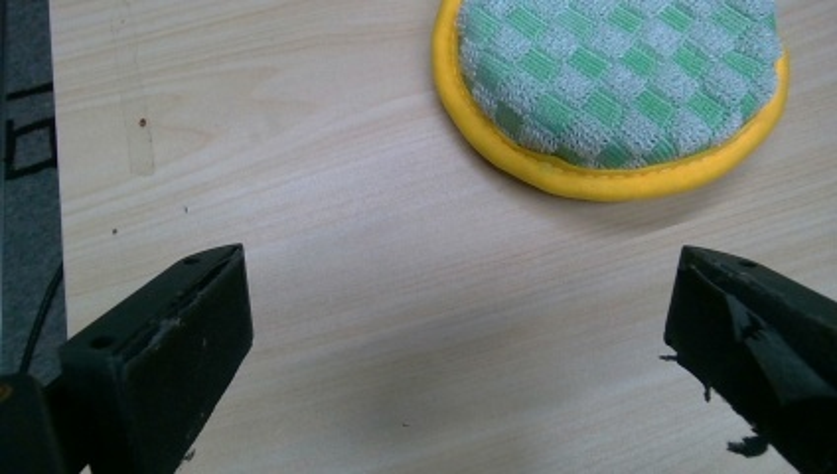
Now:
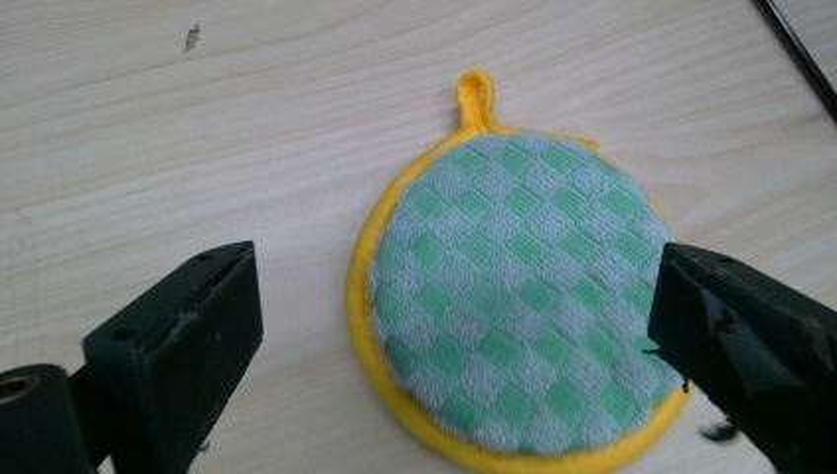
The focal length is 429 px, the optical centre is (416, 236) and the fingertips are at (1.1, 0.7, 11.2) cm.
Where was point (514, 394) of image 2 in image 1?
[604, 98]
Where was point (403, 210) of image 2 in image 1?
out of view
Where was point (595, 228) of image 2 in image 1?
out of view
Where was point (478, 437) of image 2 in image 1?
[569, 137]
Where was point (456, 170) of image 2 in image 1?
out of view
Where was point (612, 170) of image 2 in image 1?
out of view
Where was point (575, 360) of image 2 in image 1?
[664, 73]
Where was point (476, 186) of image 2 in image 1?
out of view
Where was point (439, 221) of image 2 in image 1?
out of view
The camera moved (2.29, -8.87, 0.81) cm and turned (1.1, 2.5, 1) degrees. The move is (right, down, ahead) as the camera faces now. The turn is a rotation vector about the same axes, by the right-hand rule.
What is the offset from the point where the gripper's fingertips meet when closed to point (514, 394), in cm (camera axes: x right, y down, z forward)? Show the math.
Same point in image 1: (604, 98)
Lens distortion: small
With the camera's turn undone = (604, 98) rotated by (-1.1, -2.5, -1) degrees = (579, 106)
Shift in y = 106 - 394 = -288 px
Pixels from centre = 106 - 236 = -130 px
Depth = (focal length × move down - pixels from centre × move ahead) / shift = (429 × (-8.87) - (-130) × 0.81) / (-288) = (-3805.23 - (-105.3)) / (-288) = -3699.93 / (-288) = 12.8 cm
Right of the camera = (x - centre x) × depth / focal length = (514 - 416) × 12.8 / 429 = 2.9 cm
Down from the camera = (y - centre y) × depth / focal length = (394 - 236) × 12.8 / 429 = 4.7 cm
Offset = (right, down, depth) - fingertips = (2.9, 4.7, 12.8) - (1.1, 0.7, 11.2) = (1.8, 4.0, 1.6) cm
If I closed now, would that point be between the fingertips? no
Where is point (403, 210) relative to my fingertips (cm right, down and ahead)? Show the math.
Same point in image 1: out of view, so can't triangulate
Estimated depth ≈ 14.4 cm
Right of the camera = (x - centre x) × depth / focal length = (403 - 416) × 14.4 / 429 = -0.4 cm
Down from the camera = (y - centre y) × depth / focal length = (210 - 236) × 14.4 / 429 = -0.9 cm
Offset = (right, down, depth) - fingertips = (-0.4, -0.9, 14.4) - (1.1, 0.7, 11.2) = (-1.5, -1.6, 3.2) cm
If I closed now, would that point be between the fingertips? no
